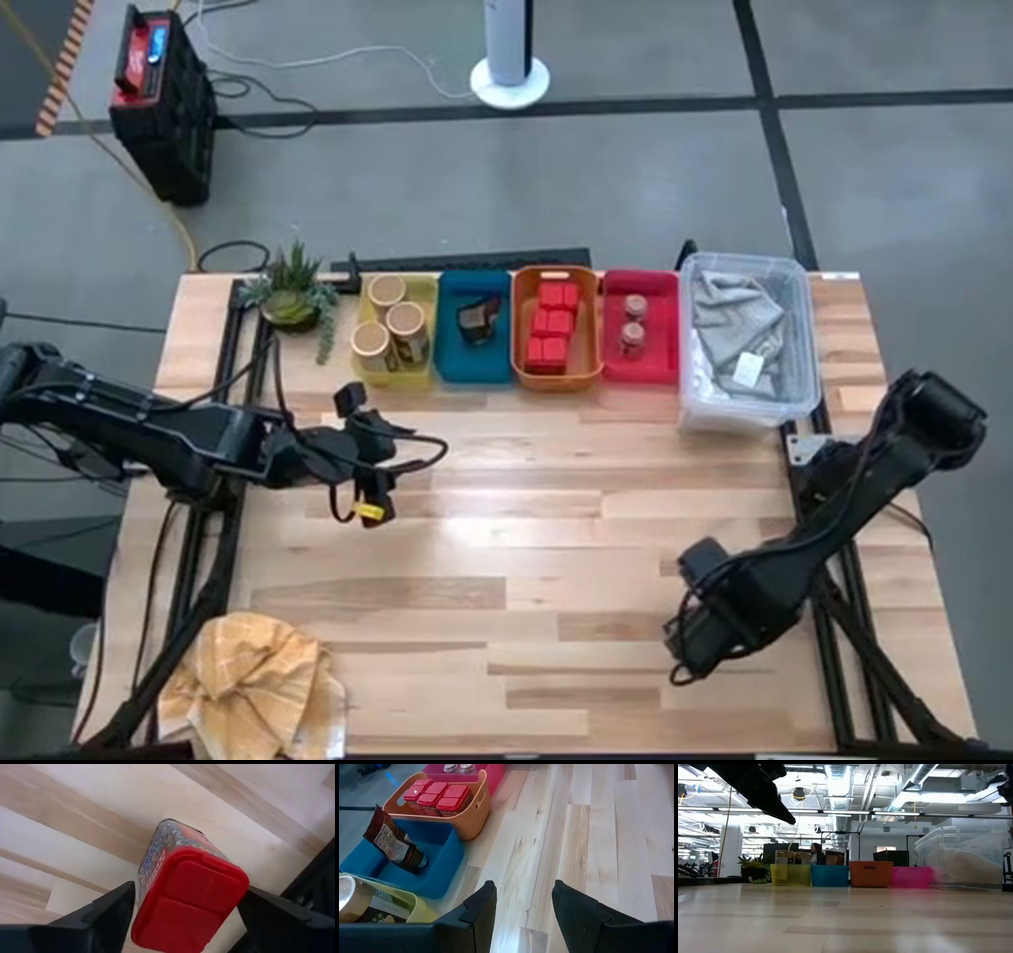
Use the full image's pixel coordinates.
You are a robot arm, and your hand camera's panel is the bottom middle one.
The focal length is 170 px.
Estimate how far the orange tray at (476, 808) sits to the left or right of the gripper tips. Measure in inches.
Left: 2.8in.
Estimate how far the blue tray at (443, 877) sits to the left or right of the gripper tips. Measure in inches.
Left: 4.6in.
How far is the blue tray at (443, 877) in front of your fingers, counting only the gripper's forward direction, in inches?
6.3in.
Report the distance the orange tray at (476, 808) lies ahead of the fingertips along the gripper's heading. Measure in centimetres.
24.7cm.
